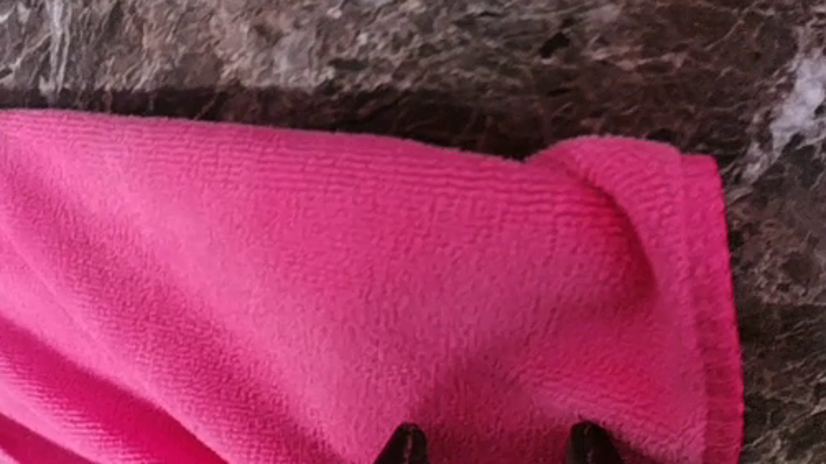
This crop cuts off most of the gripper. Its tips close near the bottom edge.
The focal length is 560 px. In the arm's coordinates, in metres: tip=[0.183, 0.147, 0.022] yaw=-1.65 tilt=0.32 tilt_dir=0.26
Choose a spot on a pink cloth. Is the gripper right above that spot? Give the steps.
Pink cloth: at (222, 305)
Where the gripper would land: (496, 448)
Offset right in the image ≈ -0.051 m
Offset up in the image ≈ 0.025 m
Image right, in the arm's axes = (cos(yaw), sin(yaw)) = (cos(-1.65), sin(-1.65)) = (-0.079, -0.997)
Image up, in the arm's axes = (-sin(yaw), cos(yaw)) = (0.997, -0.079)
Move = offset right · image right + offset up · image up = -0.051 · (-0.079, -0.997) + 0.025 · (0.997, -0.079) = (0.029, 0.049) m
New position = tip + move = (0.183, 0.147) + (0.029, 0.049) = (0.212, 0.196) m
Length of the move = √(0.029² + 0.049²) = 0.057 m
Lined up (within 0.02 m)? 0.057 ≥ 0.02, so no
